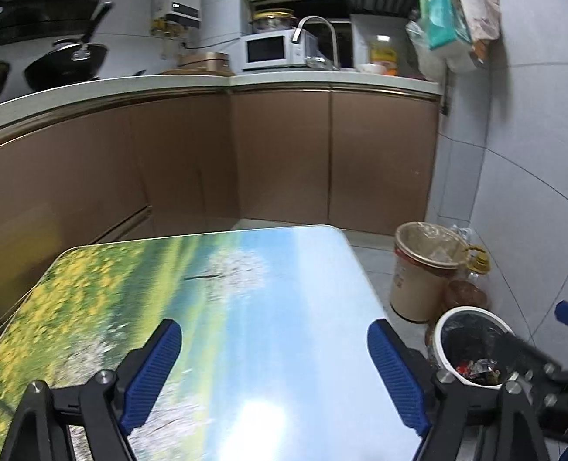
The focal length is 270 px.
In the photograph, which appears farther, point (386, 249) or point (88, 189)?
point (386, 249)

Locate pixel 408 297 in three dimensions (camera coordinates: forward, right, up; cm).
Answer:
(80.7, 41.6, -21.7)

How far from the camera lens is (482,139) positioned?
722 millimetres

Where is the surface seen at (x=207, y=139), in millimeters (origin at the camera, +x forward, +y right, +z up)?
(991, -297, 364)

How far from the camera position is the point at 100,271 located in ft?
1.250

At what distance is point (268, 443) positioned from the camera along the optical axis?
0.168 meters

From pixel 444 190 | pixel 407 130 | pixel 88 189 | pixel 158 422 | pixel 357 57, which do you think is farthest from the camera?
pixel 357 57

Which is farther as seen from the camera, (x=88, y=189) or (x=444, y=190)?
(x=444, y=190)

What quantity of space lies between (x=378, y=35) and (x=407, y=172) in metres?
0.921

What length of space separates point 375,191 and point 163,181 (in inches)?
33.54

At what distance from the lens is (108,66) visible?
0.936 metres

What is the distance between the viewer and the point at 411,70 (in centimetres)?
119.4

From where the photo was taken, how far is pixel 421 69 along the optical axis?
72.2 centimetres

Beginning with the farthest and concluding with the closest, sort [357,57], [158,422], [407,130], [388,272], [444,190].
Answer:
[357,57], [388,272], [407,130], [444,190], [158,422]

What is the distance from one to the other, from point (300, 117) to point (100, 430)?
115.9 cm

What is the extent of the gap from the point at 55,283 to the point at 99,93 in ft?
1.448

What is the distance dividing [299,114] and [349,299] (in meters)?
0.938

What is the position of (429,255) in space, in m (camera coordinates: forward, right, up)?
(0.830, 0.505, -0.080)

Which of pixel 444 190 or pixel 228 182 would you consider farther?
pixel 228 182

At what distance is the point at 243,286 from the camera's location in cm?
35.0

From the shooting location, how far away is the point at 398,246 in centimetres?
78.1

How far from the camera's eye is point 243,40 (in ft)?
4.579

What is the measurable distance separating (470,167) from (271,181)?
869 mm
